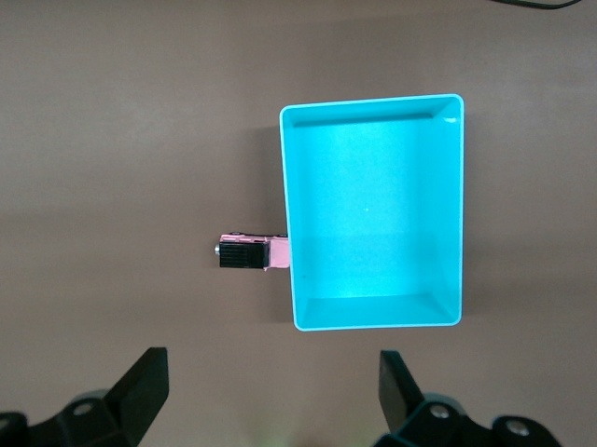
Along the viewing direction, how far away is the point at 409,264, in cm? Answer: The point at 409,264 sits about 61.7 centimetres away.
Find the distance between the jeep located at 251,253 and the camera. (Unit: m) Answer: 0.581 metres from the camera.
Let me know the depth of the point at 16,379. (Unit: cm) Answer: The camera is 69.8 centimetres from the point at 16,379.
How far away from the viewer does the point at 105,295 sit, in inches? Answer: Somewhere near 25.9 inches.
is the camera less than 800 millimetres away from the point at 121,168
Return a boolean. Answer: True
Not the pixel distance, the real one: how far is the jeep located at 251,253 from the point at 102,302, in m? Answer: Approximately 0.313 metres.
